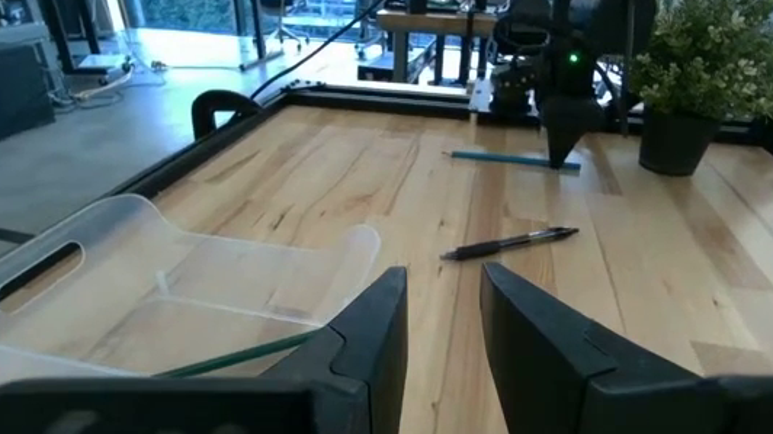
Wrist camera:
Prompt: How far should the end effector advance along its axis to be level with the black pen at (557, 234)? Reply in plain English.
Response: Along the gripper's pointing direction, the black pen at (557, 234) lies ahead of the fingertips by 0.308 m.

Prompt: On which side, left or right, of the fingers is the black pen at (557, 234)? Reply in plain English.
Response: The black pen at (557, 234) lies to the gripper's right.

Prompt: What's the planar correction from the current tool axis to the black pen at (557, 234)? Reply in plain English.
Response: To center the black pen at (557, 234) on the tool axis, the gripper moves 0.137 m to the right and 0.121 m down.

